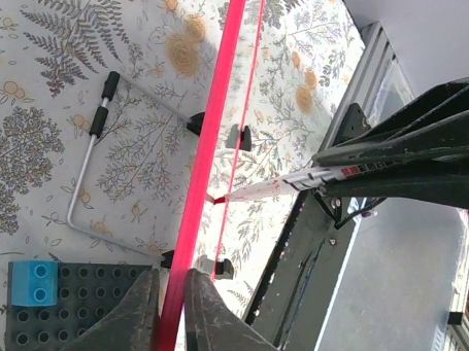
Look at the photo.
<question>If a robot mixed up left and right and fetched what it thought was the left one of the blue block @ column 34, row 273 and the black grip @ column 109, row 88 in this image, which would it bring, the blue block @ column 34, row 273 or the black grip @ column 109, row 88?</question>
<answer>The black grip.</answer>
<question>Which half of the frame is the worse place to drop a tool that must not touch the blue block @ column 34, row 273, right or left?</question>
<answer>Left.</answer>
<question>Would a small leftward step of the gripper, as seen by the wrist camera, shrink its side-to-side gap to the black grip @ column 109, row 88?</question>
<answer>Yes.</answer>
